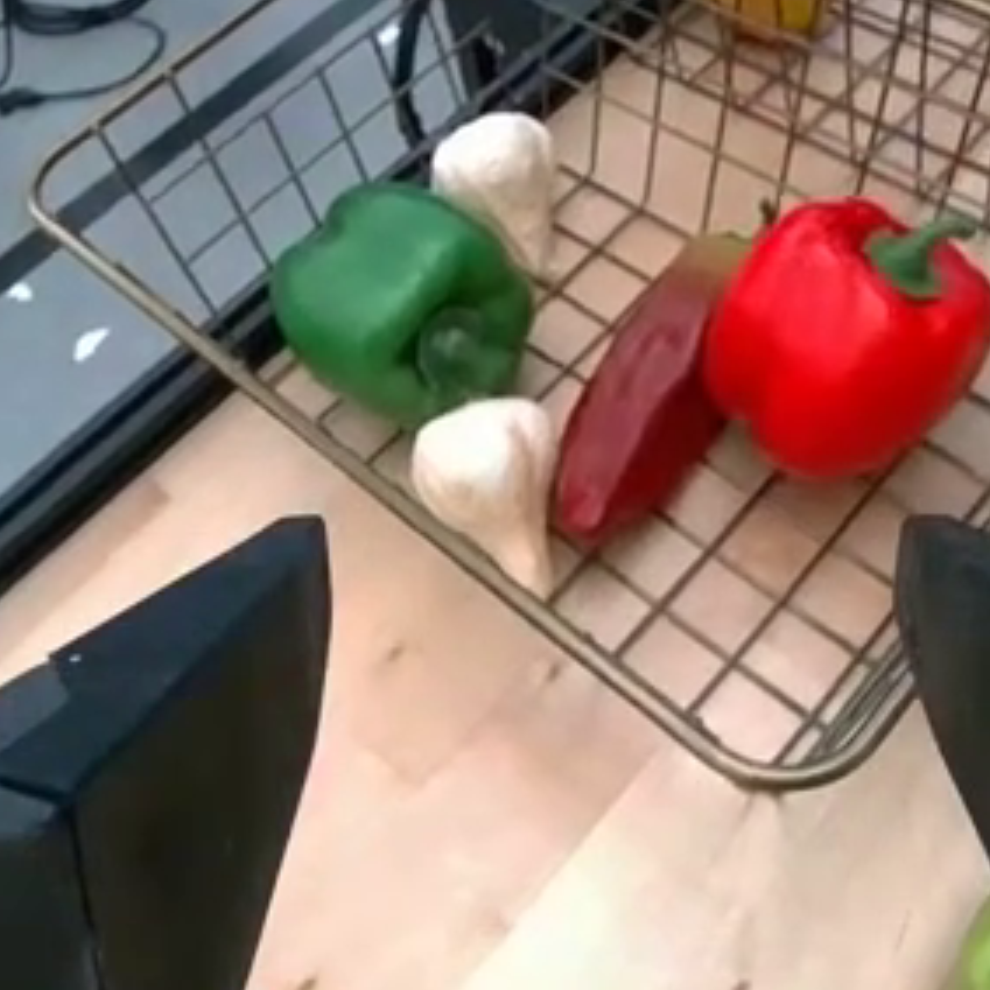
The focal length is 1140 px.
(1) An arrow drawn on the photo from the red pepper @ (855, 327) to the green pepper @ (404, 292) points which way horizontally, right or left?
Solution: left
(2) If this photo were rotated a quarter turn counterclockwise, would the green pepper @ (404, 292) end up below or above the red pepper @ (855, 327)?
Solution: below
